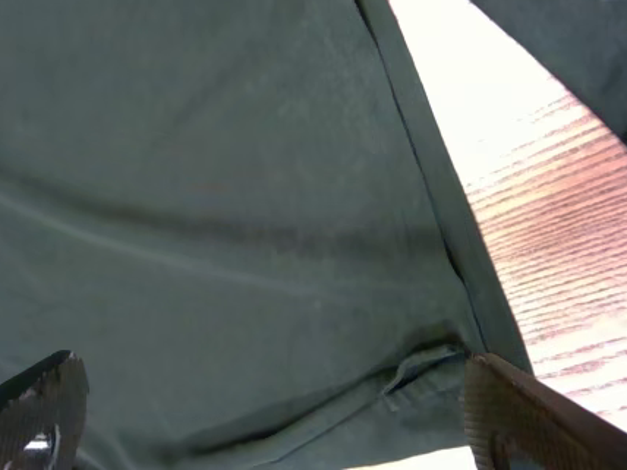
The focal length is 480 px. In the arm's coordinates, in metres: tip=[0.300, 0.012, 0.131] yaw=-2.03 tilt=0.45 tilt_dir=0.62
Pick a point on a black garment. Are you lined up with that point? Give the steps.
Black garment: at (148, 192)
Spot straight below the gripper: (394, 219)
Gap right in the picture: about -0.143 m
Gap up in the picture: about 0.000 m
Picture right, in the arm's axes = (cos(yaw), sin(yaw)) = (cos(-2.03), sin(-2.03)) = (-0.443, -0.896)
Picture up, in the arm's axes = (-sin(yaw), cos(yaw)) = (0.896, -0.443)
Move = gap right * picture right + gap up * picture up = -0.143 * (-0.443, -0.896) + 0.000 * (0.896, -0.443) = (0.063, 0.128) m
Goal = tip + move = (0.300, 0.012) + (0.063, 0.128) = (0.363, 0.140) m
Length of the move = sqrt(0.063^2 + 0.128^2) = 0.143 m
Lined up (within 0.02 m)? 0.143 >= 0.02, so no
